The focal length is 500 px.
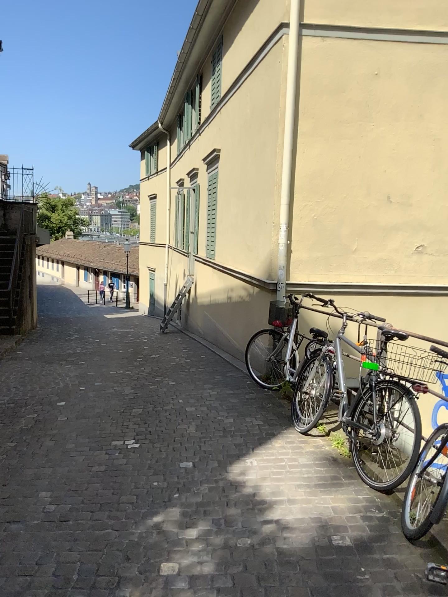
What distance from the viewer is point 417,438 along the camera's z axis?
117 inches

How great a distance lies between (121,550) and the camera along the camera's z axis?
2.52 meters

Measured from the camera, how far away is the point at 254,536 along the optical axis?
2625 mm

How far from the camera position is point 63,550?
2531 millimetres

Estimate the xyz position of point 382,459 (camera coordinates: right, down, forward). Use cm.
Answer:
(112, 115, 352)

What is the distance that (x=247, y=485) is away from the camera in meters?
3.23

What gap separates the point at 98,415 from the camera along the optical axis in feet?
15.4

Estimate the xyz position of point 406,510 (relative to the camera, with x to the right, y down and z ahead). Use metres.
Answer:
(1.02, 1.20, 2.79)

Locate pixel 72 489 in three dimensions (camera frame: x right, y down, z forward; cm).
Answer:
(-98, 124, 319)

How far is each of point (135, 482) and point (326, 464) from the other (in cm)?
135

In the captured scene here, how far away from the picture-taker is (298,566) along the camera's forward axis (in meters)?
2.36

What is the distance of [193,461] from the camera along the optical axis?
3.61 m

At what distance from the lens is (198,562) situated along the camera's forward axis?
241 cm

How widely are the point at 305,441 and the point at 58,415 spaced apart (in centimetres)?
232
